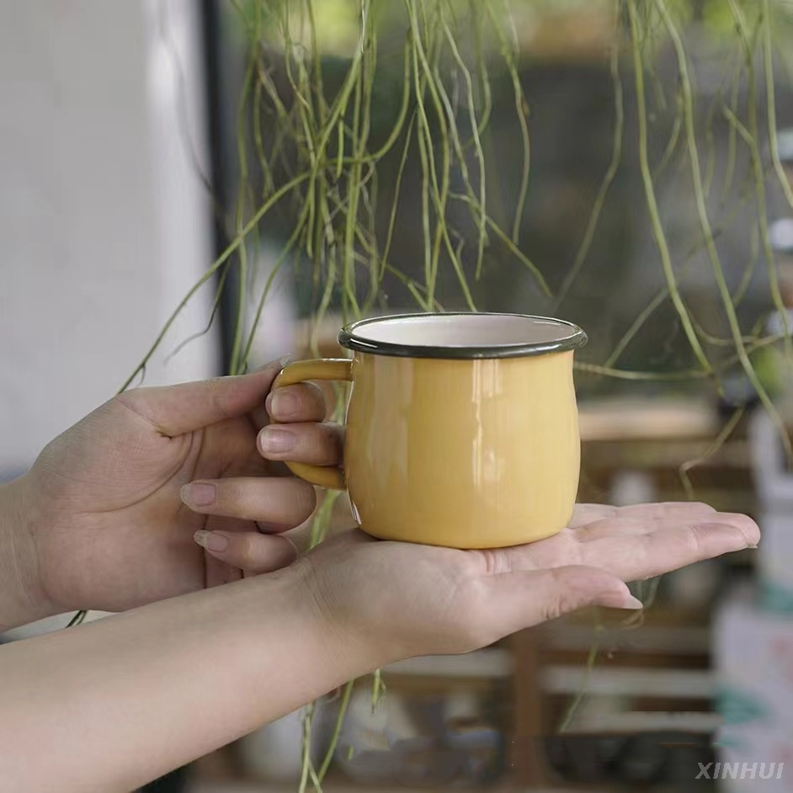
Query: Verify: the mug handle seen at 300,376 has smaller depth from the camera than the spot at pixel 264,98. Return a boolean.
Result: True
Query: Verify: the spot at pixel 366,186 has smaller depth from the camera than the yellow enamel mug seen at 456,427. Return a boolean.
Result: False
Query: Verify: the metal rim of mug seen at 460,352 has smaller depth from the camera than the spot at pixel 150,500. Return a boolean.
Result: True
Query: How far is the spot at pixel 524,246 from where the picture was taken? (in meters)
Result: 0.733 meters
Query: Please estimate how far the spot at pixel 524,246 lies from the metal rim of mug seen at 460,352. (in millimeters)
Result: 237 millimeters
